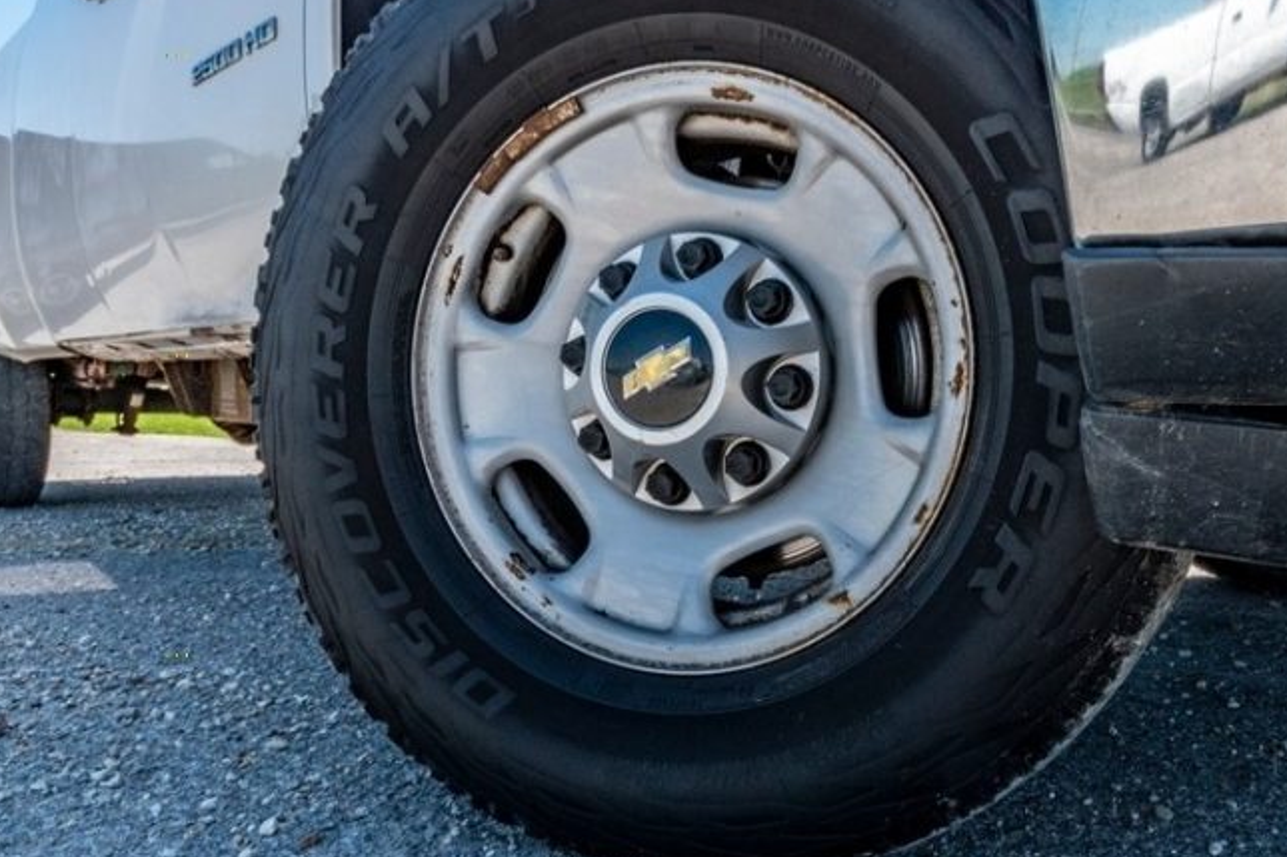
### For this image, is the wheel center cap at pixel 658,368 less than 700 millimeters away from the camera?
no

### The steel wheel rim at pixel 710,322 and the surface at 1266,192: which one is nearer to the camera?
the surface at 1266,192

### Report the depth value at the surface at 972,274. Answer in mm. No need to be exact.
1000 millimeters

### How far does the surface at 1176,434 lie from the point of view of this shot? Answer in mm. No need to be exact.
917 millimeters

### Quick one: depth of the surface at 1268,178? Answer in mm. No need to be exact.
885 millimeters

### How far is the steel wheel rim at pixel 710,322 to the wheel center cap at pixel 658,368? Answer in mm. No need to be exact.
52 millimeters

